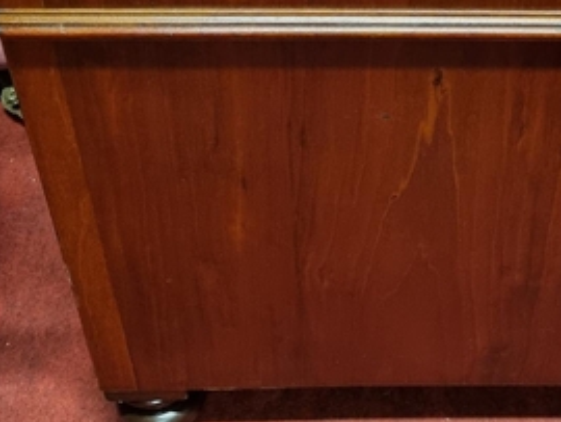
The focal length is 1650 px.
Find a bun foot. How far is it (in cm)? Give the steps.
Pixel: (158, 416)
Endpoints: (119, 418), (196, 414)
Size in pixels = √((196 − 119)² + (418 − 414)²) = 77 px
True size ≈ 7.5 cm
Depth = focal length × true size ÷ size in pixels = 1650 × 7.5 ÷ 77 = 160.7 cm
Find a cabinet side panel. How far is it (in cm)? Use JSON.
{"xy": [397, 206], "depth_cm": 142.3}
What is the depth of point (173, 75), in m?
1.322
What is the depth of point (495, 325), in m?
1.525
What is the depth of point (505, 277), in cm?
148.1
